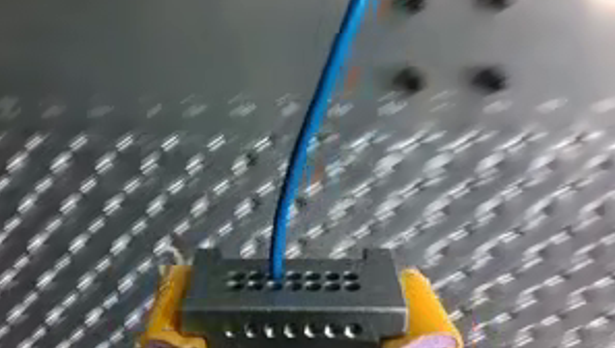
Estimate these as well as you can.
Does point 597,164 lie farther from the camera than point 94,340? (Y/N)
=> N
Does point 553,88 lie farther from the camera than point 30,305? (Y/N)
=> N
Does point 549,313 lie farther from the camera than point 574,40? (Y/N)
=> Y
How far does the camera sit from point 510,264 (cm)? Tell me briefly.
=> Somewhere near 26.6 centimetres.
